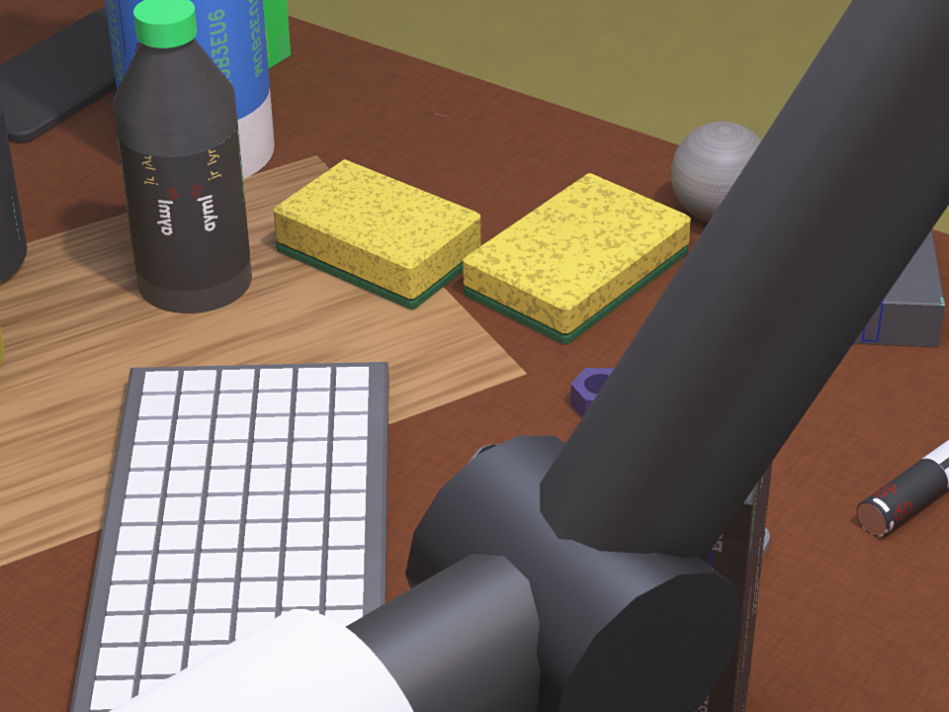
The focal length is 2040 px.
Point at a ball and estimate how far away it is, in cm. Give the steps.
Position in the image: (710, 165)
Edges: (681, 203), (733, 122)
Size in the image = sqrt((733 - 681)^2 + (203 - 122)^2) = 96 px
True size: about 5.2 cm
Distance = focal length * true size / size in the image = 2040 * 5.2 / 96 = 110.5 cm
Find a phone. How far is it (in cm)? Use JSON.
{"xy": [57, 77], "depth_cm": 126.7}
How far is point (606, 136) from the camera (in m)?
1.221
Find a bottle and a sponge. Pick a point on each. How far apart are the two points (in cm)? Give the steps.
Bottle: at (181, 166), depth: about 102.7 cm
Sponge: at (377, 233), depth: about 108.9 cm
Gap across the image: about 10.0 cm
Depth gap = 108.9 - 102.7 = 6.2 cm
Straight-line distance = sqrt(gap across the image^2 + depth gap^2) = sqrt(10.0^2 + 6.2^2) = 11.8 cm
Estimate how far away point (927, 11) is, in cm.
46.7
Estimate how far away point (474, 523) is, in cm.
52.9
